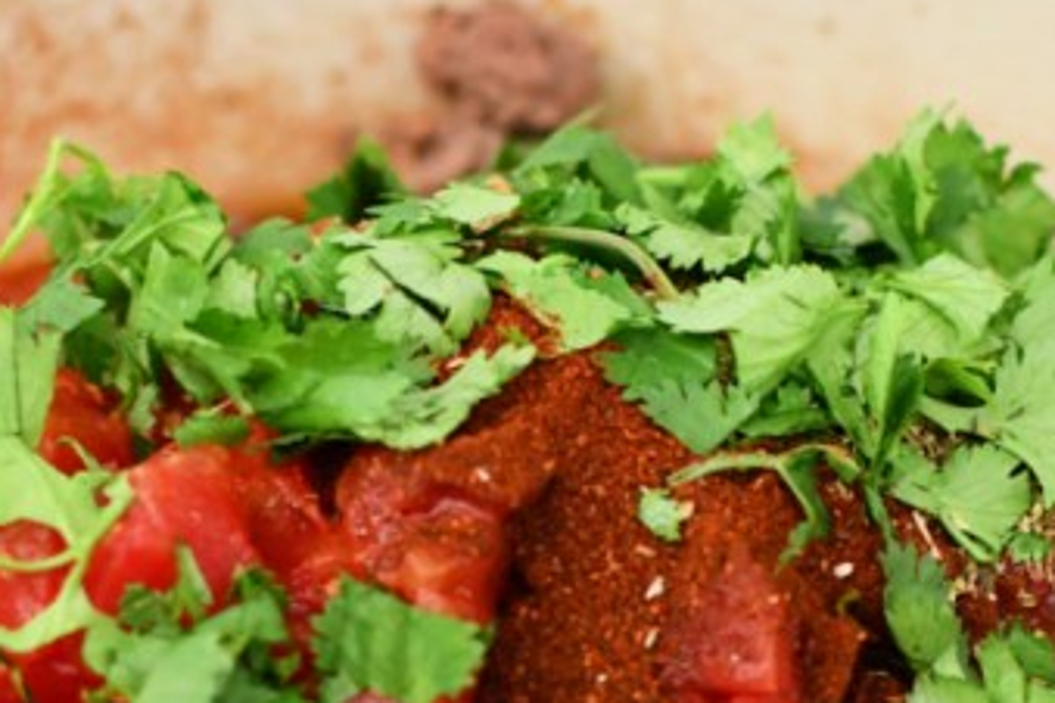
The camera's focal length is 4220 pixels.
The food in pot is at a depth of 19 inches.
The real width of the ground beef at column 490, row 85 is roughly 1 inch.
